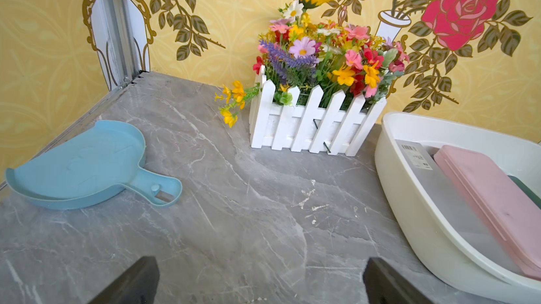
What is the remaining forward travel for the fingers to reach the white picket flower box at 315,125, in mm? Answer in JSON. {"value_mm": 282}
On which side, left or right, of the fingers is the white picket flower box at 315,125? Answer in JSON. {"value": "right"}
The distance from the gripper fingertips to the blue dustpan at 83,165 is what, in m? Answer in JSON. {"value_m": 0.304}
